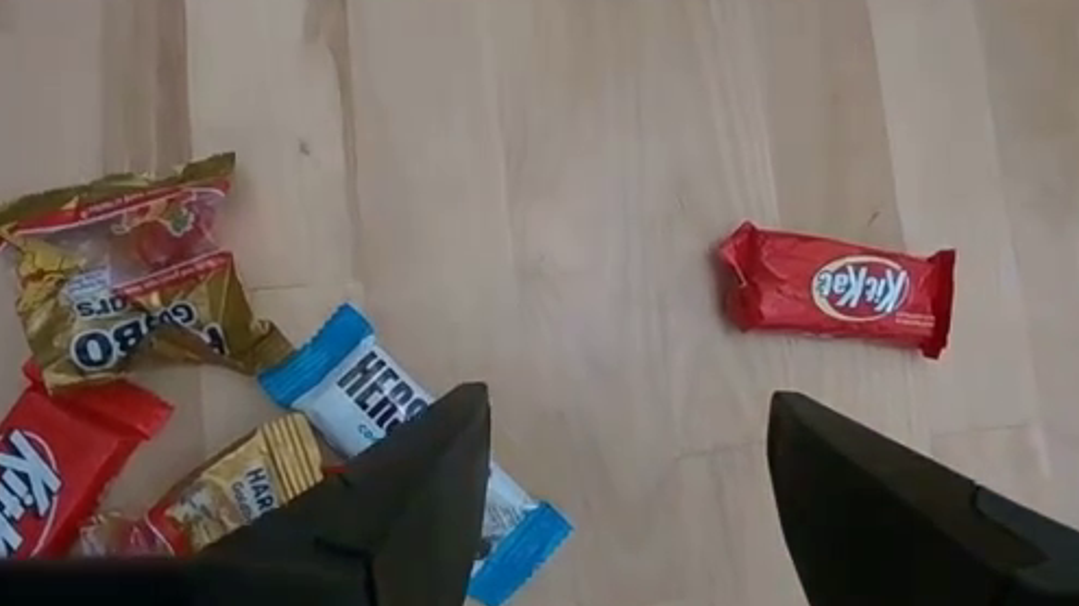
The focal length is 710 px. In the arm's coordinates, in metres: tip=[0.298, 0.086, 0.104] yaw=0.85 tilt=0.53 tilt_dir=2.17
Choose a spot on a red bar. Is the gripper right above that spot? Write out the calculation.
Red bar: pixel (20, 476)
Where the gripper would land: (557, 407)
Gap right in the image ≈ -0.141 m
Gap up in the image ≈ -0.018 m
Image right, in the arm's axes = (cos(yaw), sin(yaw)) = (cos(0.85), sin(0.85)) = (0.660, 0.751)
Image up, in the arm's axes = (-sin(yaw), cos(yaw)) = (-0.751, 0.660)
Move = gap right · image right + gap up · image up = -0.141 · (0.660, 0.751) + (-0.018) · (-0.751, 0.660) = (-0.080, -0.118) m
Target = tip + move = (0.298, 0.086) + (-0.080, -0.118) = (0.218, -0.032) m
Distance to move = √((-0.080)² + (-0.118)²) = 0.143 m
Lined up (within 0.02 m)? 0.143 ≥ 0.02, so no
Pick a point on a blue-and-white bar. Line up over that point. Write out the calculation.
Blue-and-white bar: pixel (382, 410)
Where the gripper would land: (557, 407)
Gap right in the image ≈ -0.051 m
Gap up in the image ≈ -0.001 m
Image right, in the arm's axes = (cos(yaw), sin(yaw)) = (cos(0.85), sin(0.85)) = (0.660, 0.751)
Image up, in the arm's axes = (-sin(yaw), cos(yaw)) = (-0.751, 0.660)
Move = gap right · image right + gap up · image up = -0.051 · (0.660, 0.751) + (-0.001) · (-0.751, 0.660) = (-0.033, -0.039) m
Target = tip + move = (0.298, 0.086) + (-0.033, -0.039) = (0.265, 0.047) m
Distance to move = √((-0.033)² + (-0.039)²) = 0.051 m
Lined up before the move (within 0.02 m)? 0.051 ≥ 0.02, so no
